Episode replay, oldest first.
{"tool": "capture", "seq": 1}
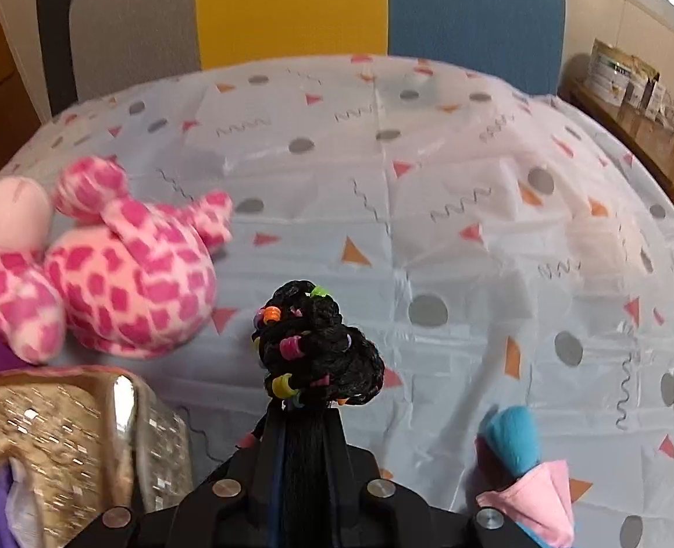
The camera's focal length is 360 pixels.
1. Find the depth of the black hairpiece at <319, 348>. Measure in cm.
11.6 cm
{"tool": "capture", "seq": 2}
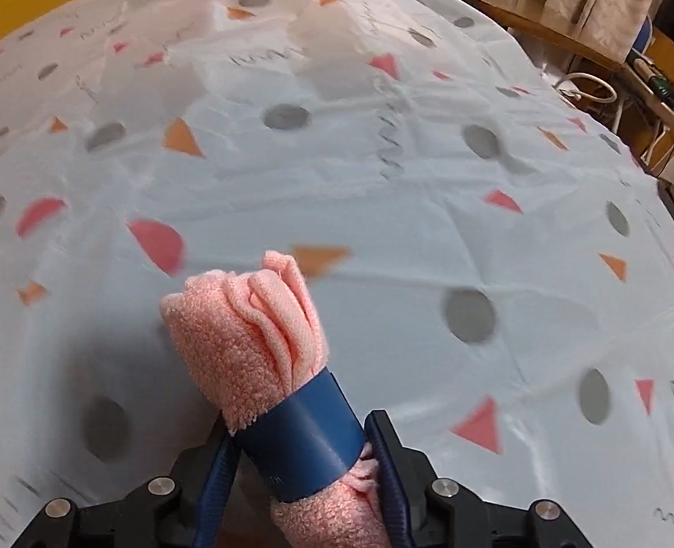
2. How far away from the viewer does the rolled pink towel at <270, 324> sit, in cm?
9.7 cm
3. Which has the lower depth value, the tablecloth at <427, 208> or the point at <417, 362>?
the point at <417, 362>
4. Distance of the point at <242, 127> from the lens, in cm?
21.3 cm
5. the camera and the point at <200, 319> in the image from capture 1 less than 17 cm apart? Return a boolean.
false
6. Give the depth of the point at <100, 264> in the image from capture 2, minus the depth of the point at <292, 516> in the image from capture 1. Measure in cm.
7.4 cm
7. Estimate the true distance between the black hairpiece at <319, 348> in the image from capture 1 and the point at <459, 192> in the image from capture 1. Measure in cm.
27.0 cm
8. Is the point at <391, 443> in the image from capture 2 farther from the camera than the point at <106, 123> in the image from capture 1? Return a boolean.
false
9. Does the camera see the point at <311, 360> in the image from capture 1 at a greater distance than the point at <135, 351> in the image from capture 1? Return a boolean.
false
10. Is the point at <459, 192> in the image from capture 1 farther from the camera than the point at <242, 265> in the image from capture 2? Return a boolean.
true
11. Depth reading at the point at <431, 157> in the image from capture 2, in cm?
21.8 cm
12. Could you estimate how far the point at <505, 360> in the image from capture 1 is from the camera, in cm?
22.4 cm
